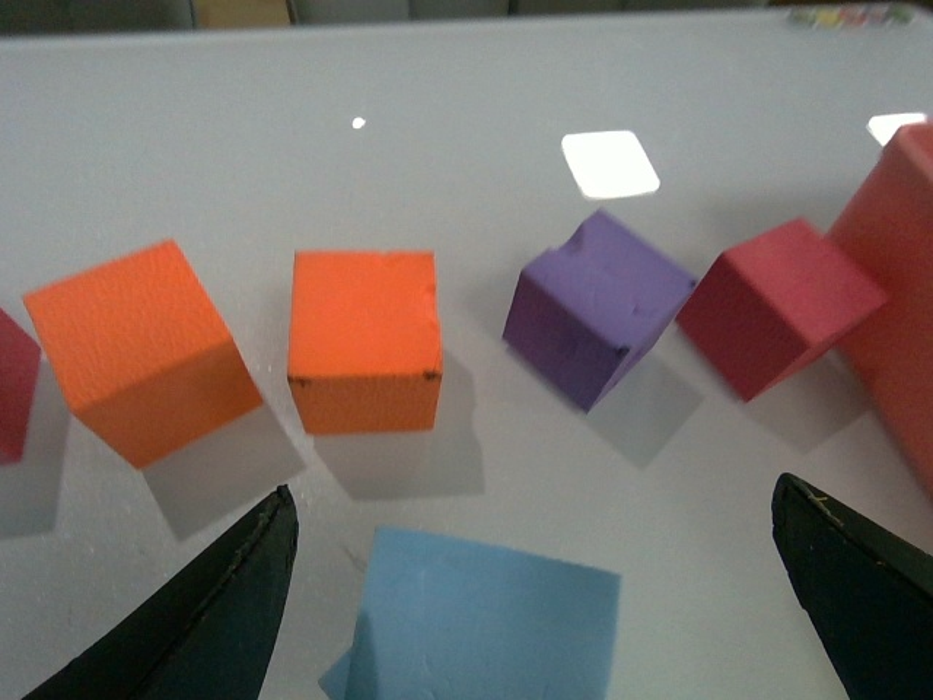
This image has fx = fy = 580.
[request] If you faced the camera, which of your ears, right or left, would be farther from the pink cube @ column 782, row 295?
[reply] right
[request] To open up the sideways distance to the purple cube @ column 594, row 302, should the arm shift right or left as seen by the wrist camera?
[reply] left
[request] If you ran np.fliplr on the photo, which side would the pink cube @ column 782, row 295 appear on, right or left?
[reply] left
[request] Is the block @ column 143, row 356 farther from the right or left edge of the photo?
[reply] right
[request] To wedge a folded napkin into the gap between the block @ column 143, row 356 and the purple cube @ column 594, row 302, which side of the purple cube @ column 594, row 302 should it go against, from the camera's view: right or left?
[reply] left
